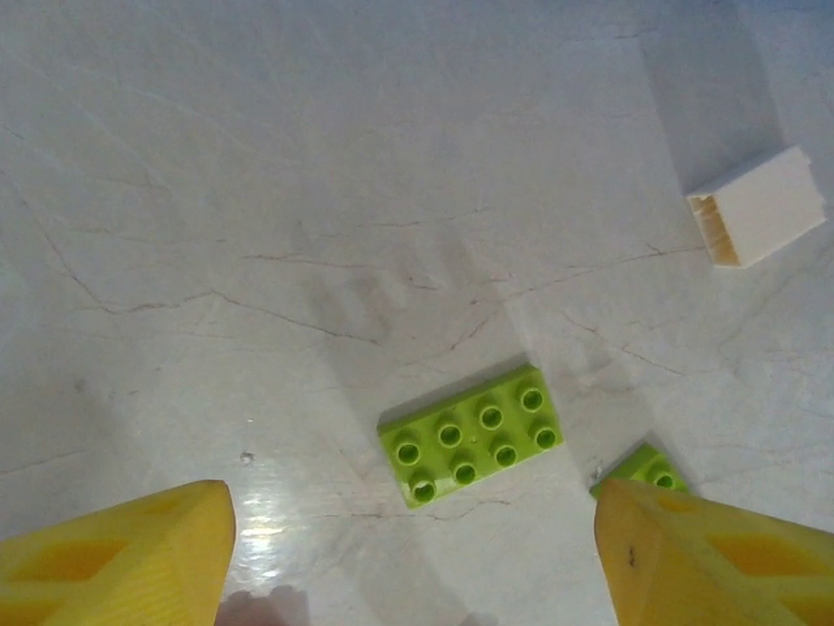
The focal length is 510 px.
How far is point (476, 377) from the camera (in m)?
0.19
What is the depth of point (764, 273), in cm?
20.5
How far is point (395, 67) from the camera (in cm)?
17.3
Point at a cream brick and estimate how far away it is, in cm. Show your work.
Position in the image: (759, 205)
Endpoints: (741, 166), (776, 250)
Apparent span = sqrt((776 - 741)**2 + (250 - 166)**2) = 91 px
Actual span ~ 3.4 cm
Distance = focal length * actual span / apparent span = 510 * 3.4 / 91 = 19.1 cm
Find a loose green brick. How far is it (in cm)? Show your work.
Position in the image: (472, 450)
Endpoints: (392, 468), (551, 399)
Apparent span = sqrt((551 - 392)**2 + (468 - 399)**2) = 173 px
Actual span ~ 6.4 cm
Distance = focal length * actual span / apparent span = 510 * 6.4 / 173 = 18.9 cm
